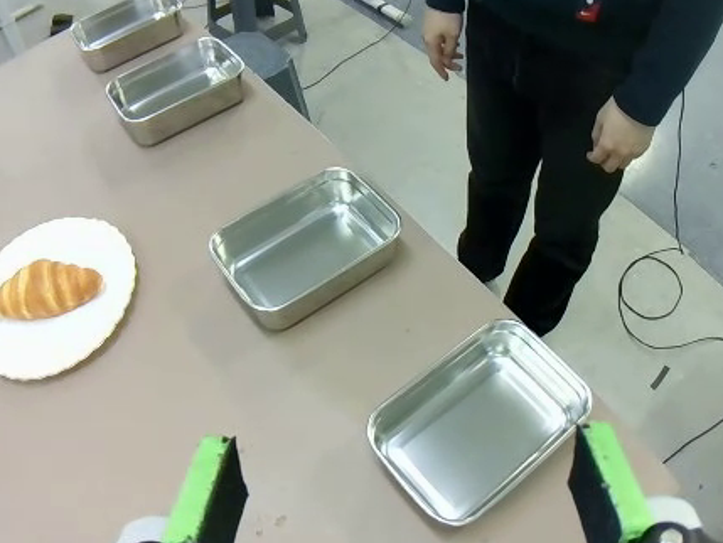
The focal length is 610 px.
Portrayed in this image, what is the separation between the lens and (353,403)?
57.7 cm

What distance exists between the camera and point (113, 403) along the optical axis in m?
0.580

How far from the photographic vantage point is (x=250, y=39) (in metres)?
1.736

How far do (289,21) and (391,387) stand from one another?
214.4 cm

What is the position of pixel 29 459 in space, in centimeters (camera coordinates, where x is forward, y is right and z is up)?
(54.3, -34.2, -19.2)

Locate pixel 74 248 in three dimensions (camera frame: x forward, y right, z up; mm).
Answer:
(689, -349, 28)

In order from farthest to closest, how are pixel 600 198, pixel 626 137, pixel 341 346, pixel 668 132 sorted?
pixel 668 132
pixel 600 198
pixel 626 137
pixel 341 346

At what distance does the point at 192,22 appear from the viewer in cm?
97.3

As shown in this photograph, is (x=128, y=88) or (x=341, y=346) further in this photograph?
(x=128, y=88)

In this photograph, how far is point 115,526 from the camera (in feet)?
1.658

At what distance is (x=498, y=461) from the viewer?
53.3 cm

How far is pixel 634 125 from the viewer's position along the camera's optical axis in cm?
79.0

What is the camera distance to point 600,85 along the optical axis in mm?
837

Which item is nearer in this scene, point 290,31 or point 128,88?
point 128,88

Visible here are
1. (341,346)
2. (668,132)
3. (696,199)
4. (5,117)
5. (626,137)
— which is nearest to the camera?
(341,346)

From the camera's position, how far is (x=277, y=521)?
51.1 cm

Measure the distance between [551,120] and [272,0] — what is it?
73.31 inches

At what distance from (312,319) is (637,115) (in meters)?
0.531

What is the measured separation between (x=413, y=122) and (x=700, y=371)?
128.6 centimetres

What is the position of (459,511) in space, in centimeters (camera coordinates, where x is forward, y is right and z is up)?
(50.7, 8.6, -21.2)

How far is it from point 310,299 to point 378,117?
167.8 cm

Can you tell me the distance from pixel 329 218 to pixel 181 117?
27.3cm

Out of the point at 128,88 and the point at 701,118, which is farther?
the point at 701,118
